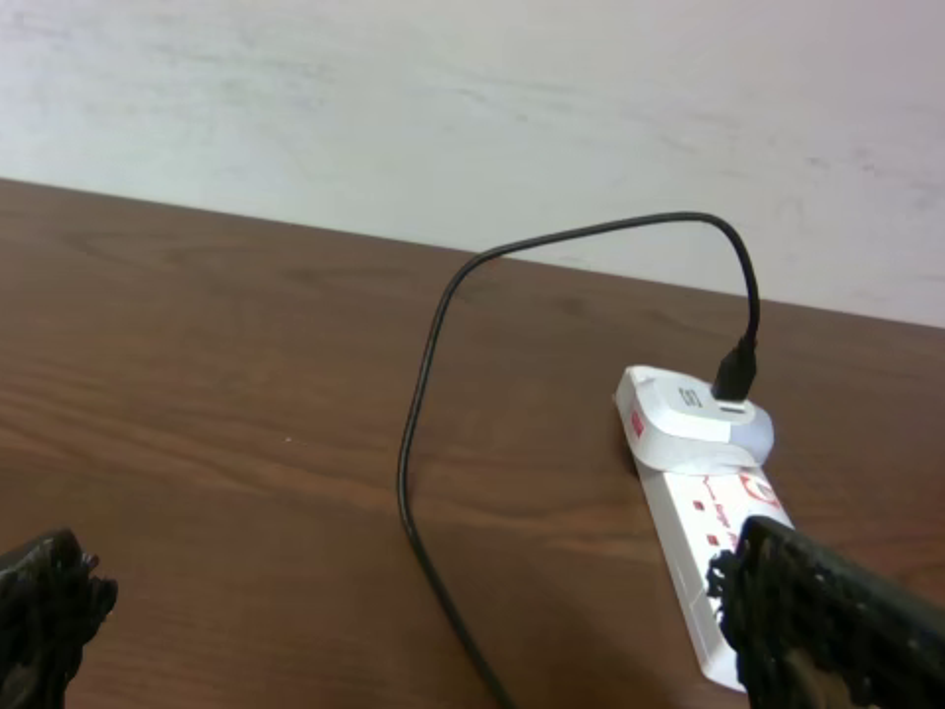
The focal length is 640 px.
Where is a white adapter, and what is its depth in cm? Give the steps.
Pixel: (701, 440)
Opposite edges: (660, 537), (776, 500)
Size in pixels = √((776 − 660)² + (537 − 500)²) = 122 px
Real size ≈ 5.8 cm
Depth = focal length × real size ÷ size in pixels = 640 × 5.8 ÷ 122 = 30.4 cm
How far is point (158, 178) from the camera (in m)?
0.610
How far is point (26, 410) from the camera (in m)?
0.351
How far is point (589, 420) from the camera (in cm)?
40.0
